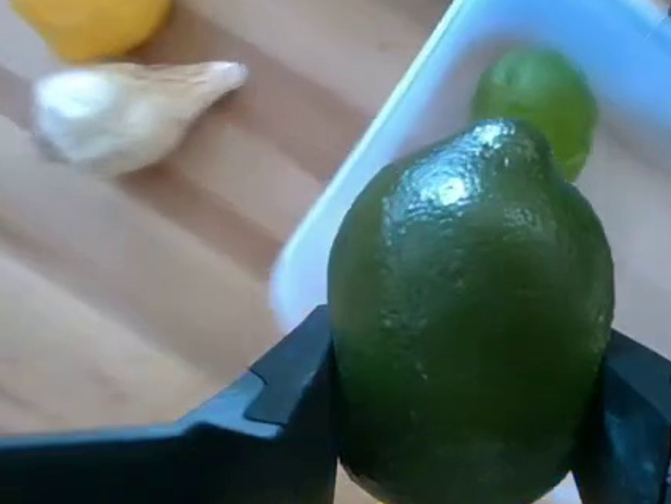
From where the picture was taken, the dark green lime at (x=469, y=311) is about 75 millimetres away.
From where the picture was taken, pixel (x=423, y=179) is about 80 millimetres away.
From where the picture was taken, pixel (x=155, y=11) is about 188 millimetres away.
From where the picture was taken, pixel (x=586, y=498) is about 81 millimetres away.
